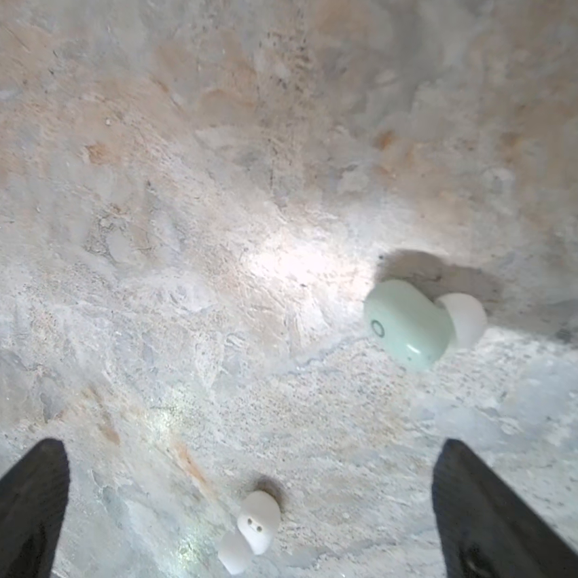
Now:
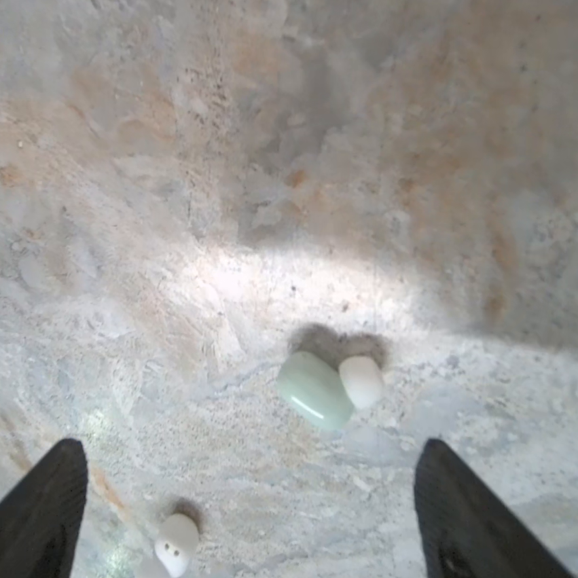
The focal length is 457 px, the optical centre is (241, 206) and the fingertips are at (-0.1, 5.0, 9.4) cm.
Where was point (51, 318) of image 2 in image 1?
[136, 292]
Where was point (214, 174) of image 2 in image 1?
[297, 140]
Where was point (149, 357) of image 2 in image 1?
[230, 331]
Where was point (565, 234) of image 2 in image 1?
out of view
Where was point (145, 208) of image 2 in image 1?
[227, 179]
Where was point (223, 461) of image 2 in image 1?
[306, 439]
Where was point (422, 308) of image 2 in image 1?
[527, 276]
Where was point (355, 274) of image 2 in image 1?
[450, 240]
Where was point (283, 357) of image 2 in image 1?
[370, 331]
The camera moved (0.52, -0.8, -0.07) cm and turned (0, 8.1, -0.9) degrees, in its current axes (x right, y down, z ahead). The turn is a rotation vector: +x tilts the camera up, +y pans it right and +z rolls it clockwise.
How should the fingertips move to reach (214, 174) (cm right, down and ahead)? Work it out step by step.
In image 1: (297, 140)
Lens distortion: small, but non-square pixels can throw off triangulation
Estimated depth ≈ 12.2 cm
Right of the camera = (x - centre x) · depth / focal length = (214 - 241) · 12.2 / 457 = -0.7 cm
Down from the camera = (y - centre y) · depth / focal length = (174 - 206) · 12.2 / 457 = -0.9 cm
Offset = (right, down, depth) - fingertips = (-0.7, -0.9, 12.2) - (-0.1, 5.0, 9.4) = (-0.6, -5.9, 2.8) cm
If I closed now, would that point be between the fingertips? no
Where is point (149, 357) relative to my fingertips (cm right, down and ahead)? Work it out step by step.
In image 1: (230, 331)
Lens distortion: small, but non-square pixels can throw off triangulation
Estimated depth ≈ 15.2 cm
Right of the camera ≈ -3.1 cm
Down from the camera ≈ 4.7 cm
Offset = (right, down, depth) - fingertips = (-3.1, 4.7, 15.2) - (-0.1, 5.0, 9.4) = (-3.0, -0.3, 5.8) cm
If I closed now, would that point be between the fingertips? no
